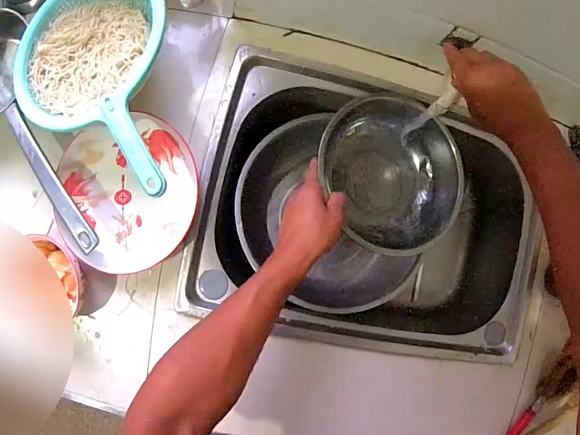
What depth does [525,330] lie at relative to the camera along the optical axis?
570mm

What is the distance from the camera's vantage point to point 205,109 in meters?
0.55

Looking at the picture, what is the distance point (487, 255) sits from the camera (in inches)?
28.77

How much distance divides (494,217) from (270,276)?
1.700ft

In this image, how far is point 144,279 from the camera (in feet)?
1.77

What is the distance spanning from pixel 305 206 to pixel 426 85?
28.3 centimetres

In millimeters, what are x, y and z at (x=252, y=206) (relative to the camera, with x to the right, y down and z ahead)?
(-58, -17, 635)

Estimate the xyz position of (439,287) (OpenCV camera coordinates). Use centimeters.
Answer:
(27.9, 13.2, 72.5)

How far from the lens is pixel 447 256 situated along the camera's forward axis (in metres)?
0.72

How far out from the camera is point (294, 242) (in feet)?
1.47

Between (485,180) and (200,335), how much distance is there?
60.9 centimetres

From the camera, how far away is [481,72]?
0.37m

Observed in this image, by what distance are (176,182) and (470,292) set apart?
574 mm

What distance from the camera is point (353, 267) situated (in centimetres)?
65.4

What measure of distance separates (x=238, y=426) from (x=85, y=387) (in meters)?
0.24

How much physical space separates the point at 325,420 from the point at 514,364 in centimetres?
32.3

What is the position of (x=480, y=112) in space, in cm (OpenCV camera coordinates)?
(19.6, -11.3, 38.8)

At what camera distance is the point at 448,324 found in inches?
28.72
